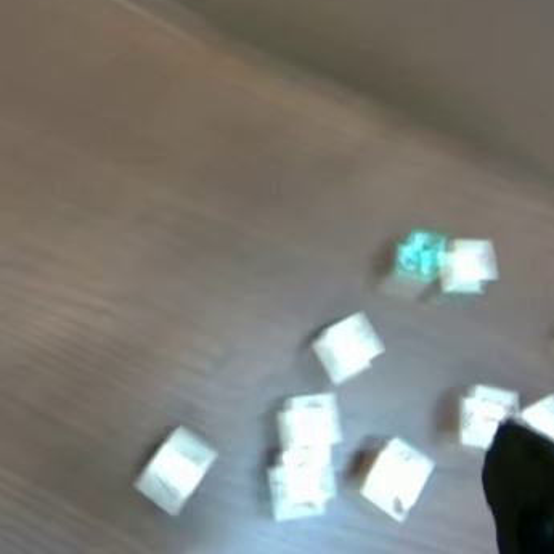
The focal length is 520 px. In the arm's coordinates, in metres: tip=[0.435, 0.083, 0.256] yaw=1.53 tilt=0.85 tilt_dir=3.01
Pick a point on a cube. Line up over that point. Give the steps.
Cube: pixel (182, 460)
Where the gripper would land: (165, 473)
Gap right in the picture ~ 0.010 m
Gap up in the picture ~ 0.007 m
Picture right, in the arm's axes = (cos(yaw), sin(yaw)) = (cos(1.53), sin(1.53)) = (0.041, 0.999)
Picture up, in the arm's axes = (-sin(yaw), cos(yaw)) = (-0.999, 0.041)
Move = gap right * picture right + gap up * picture up = 0.010 * (0.041, 0.999) + 0.007 * (-0.999, 0.041) = (-0.007, 0.010) m
Goal = tip + move = (0.435, 0.083) + (-0.007, 0.010) = (0.428, 0.093) m
Distance to move = sqrt((-0.007)**2 + 0.010**2) = 0.012 m
Already lined up (within 0.02 m)? 0.012 < 0.02, so yes
